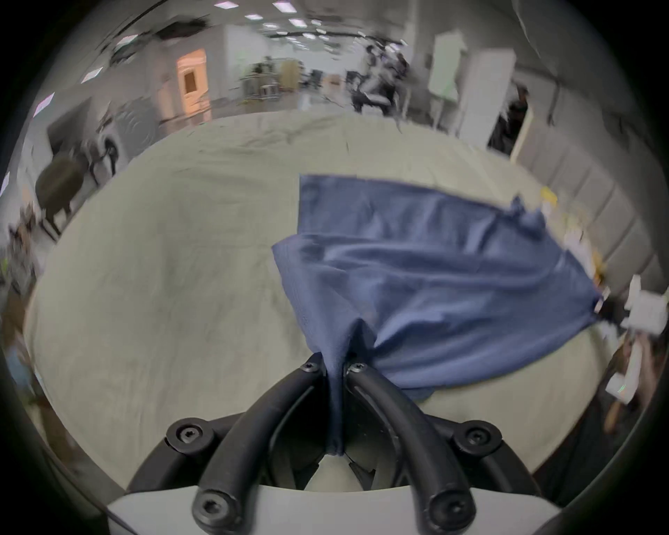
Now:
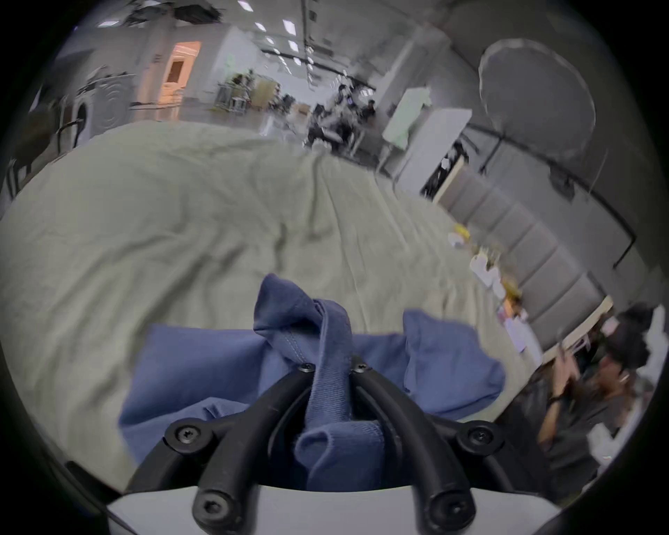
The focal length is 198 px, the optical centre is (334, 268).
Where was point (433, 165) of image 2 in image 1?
[494, 116]
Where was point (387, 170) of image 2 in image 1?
[444, 126]
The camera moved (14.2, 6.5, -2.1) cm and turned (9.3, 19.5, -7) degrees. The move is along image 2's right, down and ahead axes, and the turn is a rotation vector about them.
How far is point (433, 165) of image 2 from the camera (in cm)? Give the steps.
In image 1: (494, 116)
Lens distortion: too large to triangulate
Estimated depth ≈ 234.9 cm
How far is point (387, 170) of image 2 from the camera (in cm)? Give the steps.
In image 1: (444, 126)
Lens distortion: too large to triangulate
Estimated depth ≈ 374.5 cm
